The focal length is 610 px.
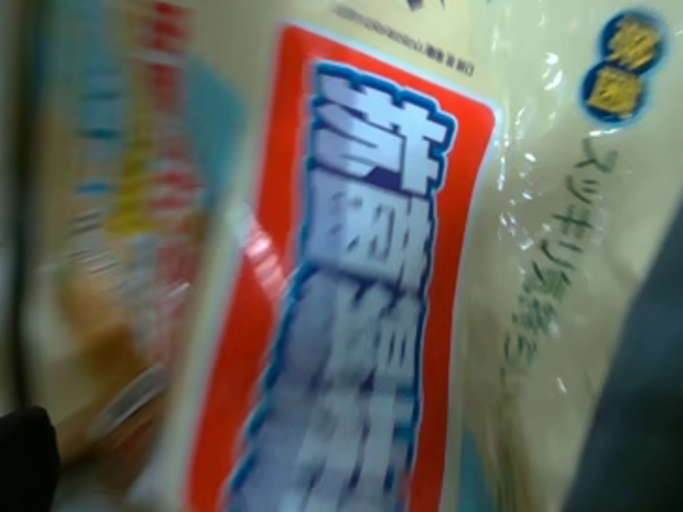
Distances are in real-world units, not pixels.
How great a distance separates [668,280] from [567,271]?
21 millimetres

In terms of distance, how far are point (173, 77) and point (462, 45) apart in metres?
0.056

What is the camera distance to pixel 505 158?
0.414 feet

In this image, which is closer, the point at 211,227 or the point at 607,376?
the point at 211,227

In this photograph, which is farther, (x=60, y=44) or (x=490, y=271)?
(x=490, y=271)

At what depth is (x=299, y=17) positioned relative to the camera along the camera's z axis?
112 millimetres

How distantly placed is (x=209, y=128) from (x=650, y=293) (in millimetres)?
100

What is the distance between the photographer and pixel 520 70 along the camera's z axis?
12.0 cm

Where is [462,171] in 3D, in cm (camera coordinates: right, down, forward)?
(2.5, -1.8, 12.6)

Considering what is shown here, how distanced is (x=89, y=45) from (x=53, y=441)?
0.065 m

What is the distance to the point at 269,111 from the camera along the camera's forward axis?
0.376 ft

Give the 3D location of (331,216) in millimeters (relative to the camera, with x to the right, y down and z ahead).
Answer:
(-2, -8, 120)

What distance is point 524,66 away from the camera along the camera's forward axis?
120mm

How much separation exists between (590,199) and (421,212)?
1.46 inches

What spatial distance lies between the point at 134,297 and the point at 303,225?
0.115 ft

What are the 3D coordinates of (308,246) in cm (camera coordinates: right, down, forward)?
(-0.6, -0.2, 12.1)

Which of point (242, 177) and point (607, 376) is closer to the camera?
point (242, 177)

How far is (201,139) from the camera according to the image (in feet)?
0.377

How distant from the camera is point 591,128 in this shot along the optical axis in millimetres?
122

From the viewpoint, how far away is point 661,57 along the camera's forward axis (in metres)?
0.117

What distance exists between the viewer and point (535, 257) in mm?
133
